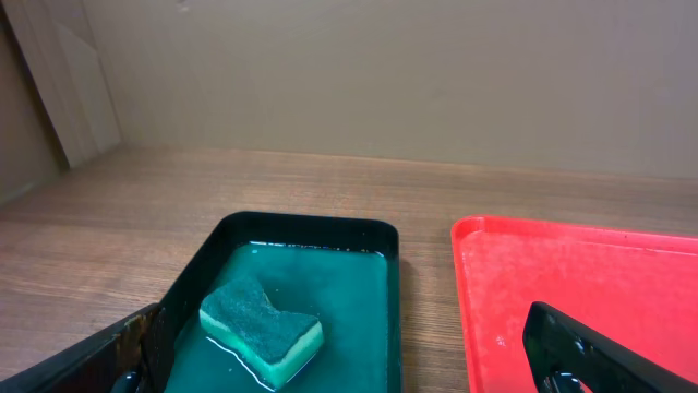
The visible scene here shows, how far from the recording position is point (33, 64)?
0.515 m

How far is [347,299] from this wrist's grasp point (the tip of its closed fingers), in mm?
239

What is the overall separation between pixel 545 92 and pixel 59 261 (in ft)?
2.162

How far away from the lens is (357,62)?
1.780 ft

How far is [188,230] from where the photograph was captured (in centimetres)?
42.3

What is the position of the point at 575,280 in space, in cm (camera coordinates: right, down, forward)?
(22.7, 8.3, 35.3)

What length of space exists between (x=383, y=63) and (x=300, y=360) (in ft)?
1.429

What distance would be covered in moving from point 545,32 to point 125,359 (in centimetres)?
58.2

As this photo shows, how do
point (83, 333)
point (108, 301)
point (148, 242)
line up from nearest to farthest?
point (83, 333), point (108, 301), point (148, 242)

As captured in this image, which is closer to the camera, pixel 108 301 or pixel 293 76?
pixel 108 301

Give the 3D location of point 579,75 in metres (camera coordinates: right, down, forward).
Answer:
(0.332, -0.176, 0.507)

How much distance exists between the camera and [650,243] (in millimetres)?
398

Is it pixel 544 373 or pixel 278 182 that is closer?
pixel 544 373

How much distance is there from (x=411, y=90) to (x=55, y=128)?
0.565 meters

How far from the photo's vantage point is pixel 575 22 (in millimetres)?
474

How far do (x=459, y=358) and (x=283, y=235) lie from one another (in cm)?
21.4

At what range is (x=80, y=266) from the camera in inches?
14.32

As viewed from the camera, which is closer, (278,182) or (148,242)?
(148,242)

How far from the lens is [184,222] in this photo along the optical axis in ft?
1.439

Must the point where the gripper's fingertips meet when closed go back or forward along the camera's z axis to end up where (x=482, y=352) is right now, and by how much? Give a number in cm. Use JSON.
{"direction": "forward", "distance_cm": 18.6}

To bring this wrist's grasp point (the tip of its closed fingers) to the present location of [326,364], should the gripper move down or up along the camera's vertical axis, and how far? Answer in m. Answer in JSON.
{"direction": "down", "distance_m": 0.093}

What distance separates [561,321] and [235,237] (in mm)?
352

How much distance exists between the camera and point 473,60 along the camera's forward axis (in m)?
0.518

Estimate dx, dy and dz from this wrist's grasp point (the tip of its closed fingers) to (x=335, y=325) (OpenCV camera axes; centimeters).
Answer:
(-1.1, 7.5, 20.5)

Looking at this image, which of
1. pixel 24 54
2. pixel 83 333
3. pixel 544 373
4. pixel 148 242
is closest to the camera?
pixel 544 373

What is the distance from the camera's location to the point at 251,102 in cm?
59.9

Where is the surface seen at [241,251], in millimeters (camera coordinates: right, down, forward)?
(-118, 59, 386)
